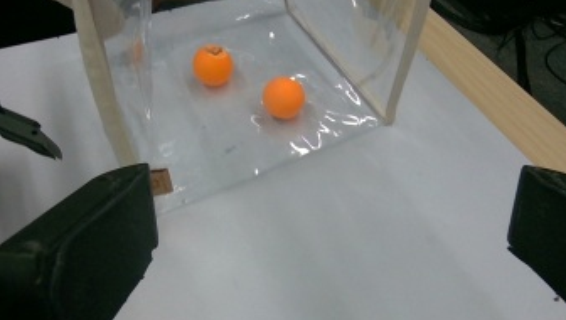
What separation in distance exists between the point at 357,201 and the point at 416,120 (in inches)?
4.59

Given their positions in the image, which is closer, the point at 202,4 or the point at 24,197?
the point at 24,197

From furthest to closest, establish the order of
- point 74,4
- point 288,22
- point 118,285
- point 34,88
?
point 288,22 → point 34,88 → point 74,4 → point 118,285

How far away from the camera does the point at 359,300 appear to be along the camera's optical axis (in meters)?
0.272

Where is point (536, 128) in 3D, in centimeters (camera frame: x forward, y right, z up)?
(39.1, 28.2, 3.5)

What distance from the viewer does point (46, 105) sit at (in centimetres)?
36.4

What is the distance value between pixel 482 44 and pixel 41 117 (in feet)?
5.025

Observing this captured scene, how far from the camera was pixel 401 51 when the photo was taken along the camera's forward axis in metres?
0.300

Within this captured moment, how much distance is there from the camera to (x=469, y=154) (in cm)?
34.6

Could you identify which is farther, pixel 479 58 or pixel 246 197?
pixel 479 58

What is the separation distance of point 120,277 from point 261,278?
21.8 centimetres

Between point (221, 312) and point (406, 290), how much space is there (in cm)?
13.9

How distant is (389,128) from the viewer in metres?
0.360

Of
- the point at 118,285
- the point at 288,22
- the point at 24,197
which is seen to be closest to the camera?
the point at 118,285

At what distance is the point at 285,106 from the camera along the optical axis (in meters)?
0.345

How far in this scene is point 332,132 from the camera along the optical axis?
0.357 m

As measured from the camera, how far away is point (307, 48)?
0.421m

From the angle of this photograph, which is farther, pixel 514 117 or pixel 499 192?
pixel 514 117

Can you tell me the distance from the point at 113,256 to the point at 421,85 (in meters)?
0.387

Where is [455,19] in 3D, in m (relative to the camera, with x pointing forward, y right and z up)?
(1.472, 0.718, 0.585)

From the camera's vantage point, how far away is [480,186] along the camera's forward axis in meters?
0.327

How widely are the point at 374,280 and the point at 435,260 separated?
0.177 ft

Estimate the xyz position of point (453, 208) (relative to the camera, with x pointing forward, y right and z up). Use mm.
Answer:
(314, 150, -42)
